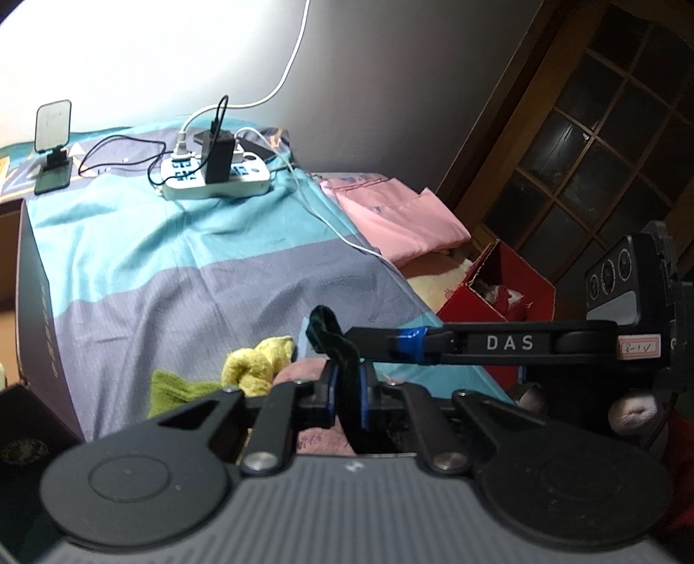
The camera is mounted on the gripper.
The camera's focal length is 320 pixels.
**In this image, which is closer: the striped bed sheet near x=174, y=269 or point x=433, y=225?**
The striped bed sheet near x=174, y=269

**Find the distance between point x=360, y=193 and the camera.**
79.7 centimeters

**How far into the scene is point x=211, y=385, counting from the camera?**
22.5 centimeters

